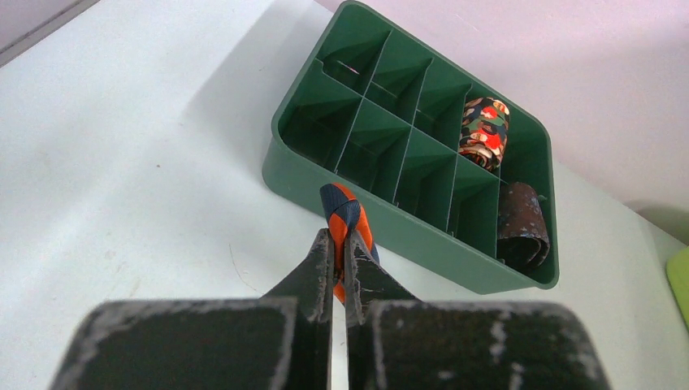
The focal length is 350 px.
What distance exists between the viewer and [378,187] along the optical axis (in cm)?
36.9

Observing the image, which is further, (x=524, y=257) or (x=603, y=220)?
(x=603, y=220)

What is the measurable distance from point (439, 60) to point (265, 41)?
0.697ft

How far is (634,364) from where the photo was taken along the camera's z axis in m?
0.45

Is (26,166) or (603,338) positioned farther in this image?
(603,338)

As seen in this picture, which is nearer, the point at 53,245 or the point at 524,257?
the point at 53,245

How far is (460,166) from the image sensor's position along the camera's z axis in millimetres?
384

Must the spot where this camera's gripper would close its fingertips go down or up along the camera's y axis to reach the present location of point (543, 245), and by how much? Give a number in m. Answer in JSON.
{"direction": "down", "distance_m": 0.031}

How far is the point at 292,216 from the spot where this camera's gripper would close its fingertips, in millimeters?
197

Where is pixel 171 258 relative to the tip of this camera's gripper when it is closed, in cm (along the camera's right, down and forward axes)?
(-13.8, 3.3, 12.9)

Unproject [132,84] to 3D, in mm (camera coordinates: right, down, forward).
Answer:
(-203, -105, 328)

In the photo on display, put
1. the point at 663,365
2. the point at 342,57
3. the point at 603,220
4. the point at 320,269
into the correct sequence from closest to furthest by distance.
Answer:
the point at 320,269
the point at 342,57
the point at 663,365
the point at 603,220

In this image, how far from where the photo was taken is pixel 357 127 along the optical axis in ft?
1.26

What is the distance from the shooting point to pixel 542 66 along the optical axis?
0.49m

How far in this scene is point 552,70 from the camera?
49.0 cm

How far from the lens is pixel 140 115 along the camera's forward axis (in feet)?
1.04

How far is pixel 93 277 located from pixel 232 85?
226 mm

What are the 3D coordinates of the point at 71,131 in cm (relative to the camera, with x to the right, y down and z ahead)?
(-23.0, -5.4, 28.7)

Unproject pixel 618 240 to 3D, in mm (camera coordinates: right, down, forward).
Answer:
(448, 73, 570)

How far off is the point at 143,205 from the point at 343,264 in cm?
24.2

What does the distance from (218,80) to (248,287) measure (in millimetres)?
221

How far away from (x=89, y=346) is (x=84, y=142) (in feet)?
1.07

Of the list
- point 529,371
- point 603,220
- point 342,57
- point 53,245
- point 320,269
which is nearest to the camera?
point 529,371

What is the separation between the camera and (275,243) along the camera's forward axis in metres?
0.32

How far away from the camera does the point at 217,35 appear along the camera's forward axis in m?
0.40

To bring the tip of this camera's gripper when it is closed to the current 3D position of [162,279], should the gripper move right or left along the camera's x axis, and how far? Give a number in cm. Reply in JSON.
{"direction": "left", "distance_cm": 14.1}

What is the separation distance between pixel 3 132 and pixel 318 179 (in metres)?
0.24
